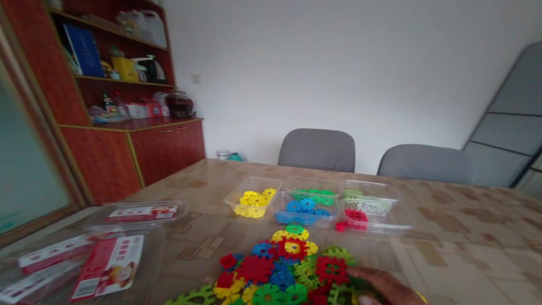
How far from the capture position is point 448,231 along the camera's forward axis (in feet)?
1.29

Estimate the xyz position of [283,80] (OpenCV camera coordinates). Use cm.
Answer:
(10.1, -72.1, 150.0)

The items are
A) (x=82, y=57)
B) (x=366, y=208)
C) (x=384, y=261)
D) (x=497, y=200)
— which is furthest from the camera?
(x=82, y=57)

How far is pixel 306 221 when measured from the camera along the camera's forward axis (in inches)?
17.22

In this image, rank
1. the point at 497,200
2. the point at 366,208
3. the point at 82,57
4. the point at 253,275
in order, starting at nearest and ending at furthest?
1. the point at 253,275
2. the point at 366,208
3. the point at 497,200
4. the point at 82,57

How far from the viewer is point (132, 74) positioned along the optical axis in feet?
4.95

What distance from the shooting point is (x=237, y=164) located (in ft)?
2.59

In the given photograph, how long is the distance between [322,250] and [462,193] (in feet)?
2.06

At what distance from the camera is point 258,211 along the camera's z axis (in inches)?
18.49

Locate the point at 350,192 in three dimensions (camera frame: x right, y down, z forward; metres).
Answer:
(0.241, 0.160, 0.545)

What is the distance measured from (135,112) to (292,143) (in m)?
1.30

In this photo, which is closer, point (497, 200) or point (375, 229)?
point (375, 229)

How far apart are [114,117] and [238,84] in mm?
917

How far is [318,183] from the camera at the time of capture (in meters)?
0.62

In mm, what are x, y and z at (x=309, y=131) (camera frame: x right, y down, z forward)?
(208, -147, 1009)

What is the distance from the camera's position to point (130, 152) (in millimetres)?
1360

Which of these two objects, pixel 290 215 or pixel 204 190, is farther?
pixel 204 190

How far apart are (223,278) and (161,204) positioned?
292mm

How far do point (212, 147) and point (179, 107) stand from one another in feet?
1.81

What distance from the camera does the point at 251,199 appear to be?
20.00 inches

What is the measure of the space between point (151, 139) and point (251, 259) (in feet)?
4.58

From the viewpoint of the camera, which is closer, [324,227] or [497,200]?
[324,227]

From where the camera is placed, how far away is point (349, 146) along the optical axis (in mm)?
966
